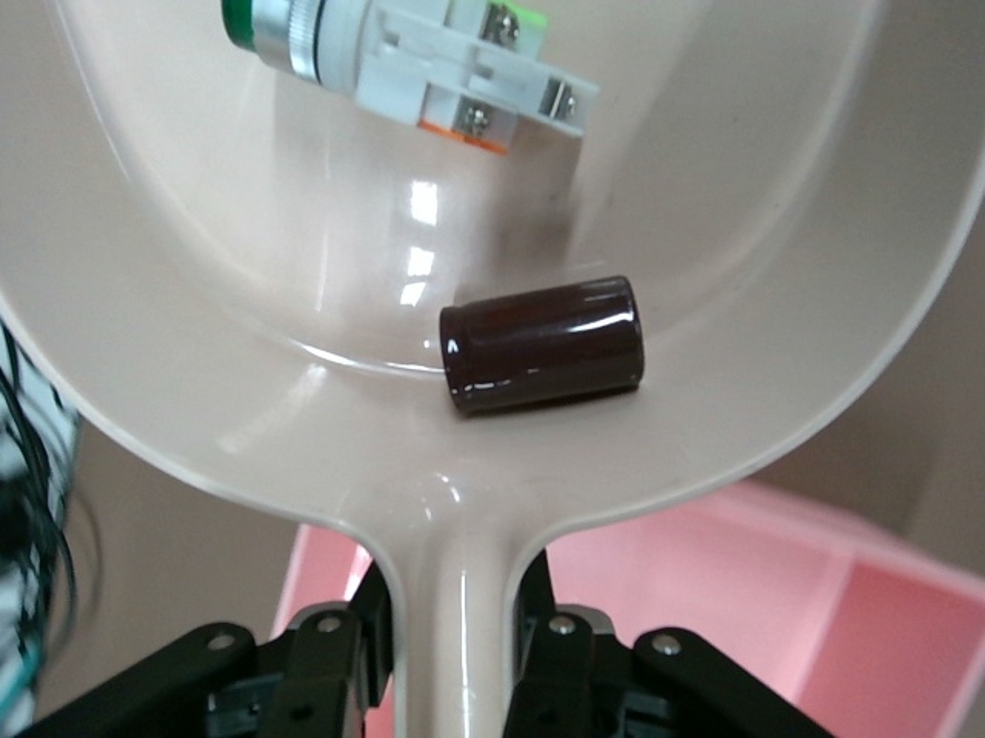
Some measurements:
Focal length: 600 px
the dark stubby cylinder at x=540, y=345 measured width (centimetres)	3.2
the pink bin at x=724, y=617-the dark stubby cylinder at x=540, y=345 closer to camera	dark stubby cylinder
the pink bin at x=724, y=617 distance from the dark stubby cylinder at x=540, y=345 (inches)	11.9
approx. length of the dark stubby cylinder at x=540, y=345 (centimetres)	5.5
